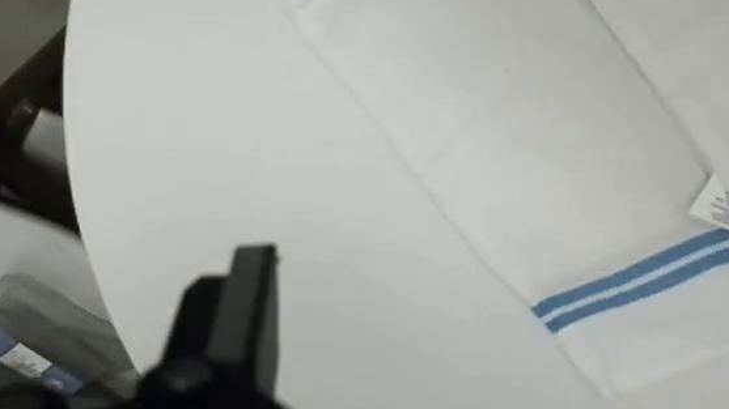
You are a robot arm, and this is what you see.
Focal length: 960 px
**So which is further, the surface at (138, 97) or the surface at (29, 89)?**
the surface at (29, 89)

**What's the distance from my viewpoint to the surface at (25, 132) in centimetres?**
101.1 cm

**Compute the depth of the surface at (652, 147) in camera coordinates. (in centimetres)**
52.9 cm

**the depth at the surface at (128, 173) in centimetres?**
62.8 cm

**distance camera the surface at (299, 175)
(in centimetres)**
59.7 cm

